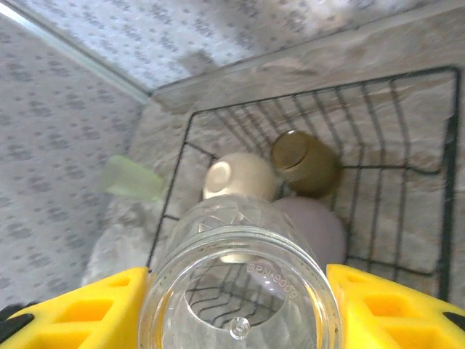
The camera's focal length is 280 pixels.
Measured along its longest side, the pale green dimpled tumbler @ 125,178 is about 128mm.
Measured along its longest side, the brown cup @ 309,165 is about 94mm.
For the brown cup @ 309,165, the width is 60mm.
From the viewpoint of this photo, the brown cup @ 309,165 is 310mm away.
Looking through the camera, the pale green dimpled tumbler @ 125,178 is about 561mm away.
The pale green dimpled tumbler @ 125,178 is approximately 72mm in width.
